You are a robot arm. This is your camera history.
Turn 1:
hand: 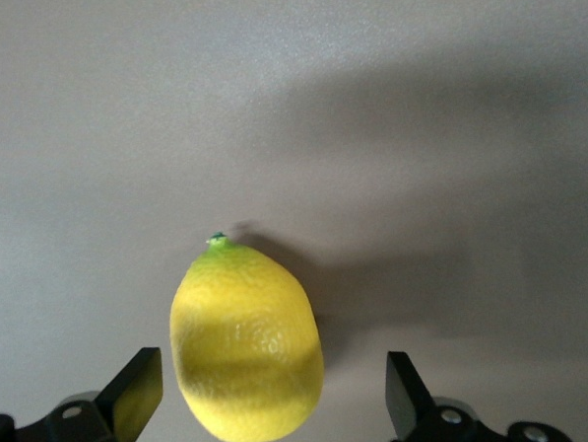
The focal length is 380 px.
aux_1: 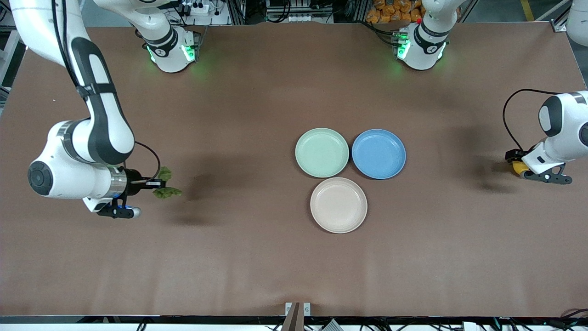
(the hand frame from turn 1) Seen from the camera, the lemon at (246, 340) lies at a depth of 13.9 cm.
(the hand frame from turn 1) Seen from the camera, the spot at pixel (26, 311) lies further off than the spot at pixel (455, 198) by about 7.2 cm.
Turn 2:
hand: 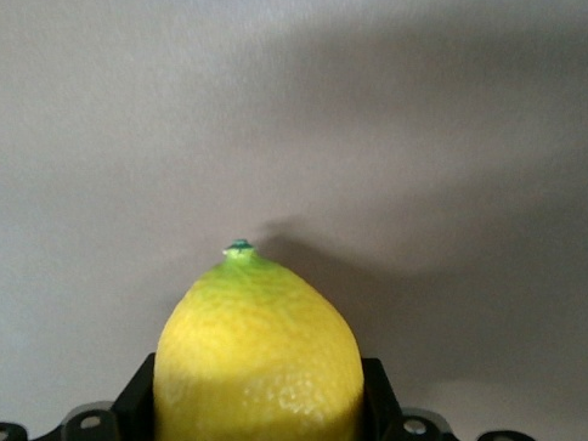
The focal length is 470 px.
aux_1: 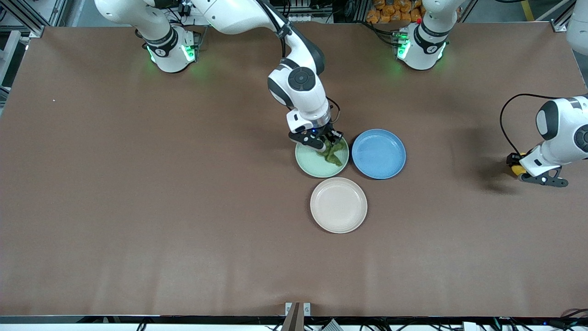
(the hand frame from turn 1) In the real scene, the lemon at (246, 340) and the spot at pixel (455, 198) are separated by 10.2 cm, point to point.
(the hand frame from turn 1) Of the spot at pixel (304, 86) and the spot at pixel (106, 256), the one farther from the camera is the spot at pixel (106, 256).
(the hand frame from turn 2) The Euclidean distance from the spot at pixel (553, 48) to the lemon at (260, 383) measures 11.7 cm.
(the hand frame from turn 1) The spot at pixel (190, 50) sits 16.1 cm from the camera.
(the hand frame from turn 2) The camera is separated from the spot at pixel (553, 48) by 12.5 cm.
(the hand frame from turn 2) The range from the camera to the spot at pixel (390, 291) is 15.8 cm.
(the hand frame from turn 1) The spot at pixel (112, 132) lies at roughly 18.1 cm from the camera.
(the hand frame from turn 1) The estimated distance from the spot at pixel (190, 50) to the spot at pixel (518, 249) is 16.2 cm.
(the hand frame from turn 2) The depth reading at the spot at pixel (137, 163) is 16.0 cm.
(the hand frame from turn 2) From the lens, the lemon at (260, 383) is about 11.8 cm away.
